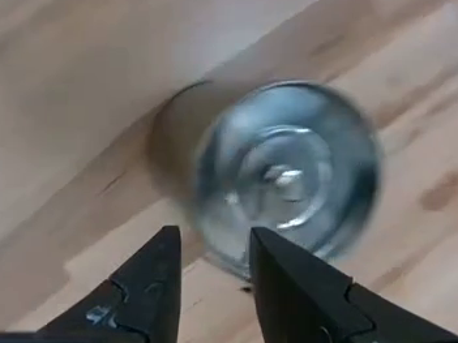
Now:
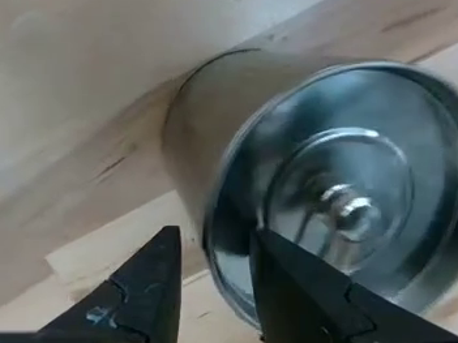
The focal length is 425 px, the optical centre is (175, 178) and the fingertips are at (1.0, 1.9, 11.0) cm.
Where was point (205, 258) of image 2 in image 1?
[199, 243]
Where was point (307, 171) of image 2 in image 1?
[256, 161]
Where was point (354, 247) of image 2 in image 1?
[294, 205]
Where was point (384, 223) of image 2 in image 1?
[314, 192]
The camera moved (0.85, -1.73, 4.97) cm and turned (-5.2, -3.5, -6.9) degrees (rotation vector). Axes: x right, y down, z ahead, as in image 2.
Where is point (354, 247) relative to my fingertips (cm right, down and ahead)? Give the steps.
Match in image 1: (294, 205)
Lens distortion: small
Without the rotation = (294, 205) rotated by (5.2, 3.5, 6.9) degrees = (320, 183)
Shift in y = 183 - 247 = -64 px
Pixels from centre = 183 - 178 = 5 px
Depth = (focal length * move down - pixels from centre * move ahead) / shift = (425 * (-1.73) - 5 * 4.97) / (-64) = (-735.25 - 24.85) / (-64) = -760.1 / (-64) = 11.9 cm
Right of the camera = (x - centre x) * depth / focal length = (354 - 175) * 11.9 / 425 = 5.0 cm
Down from the camera = (y - centre y) * depth / focal length = (247 - 178) * 11.9 / 425 = 1.9 cm
Offset = (right, down, depth) - fingertips = (5.0, 1.9, 11.9) - (1.0, 1.9, 11.0) = (4.0, 0.0, 0.9) cm
Between the fingers? maybe
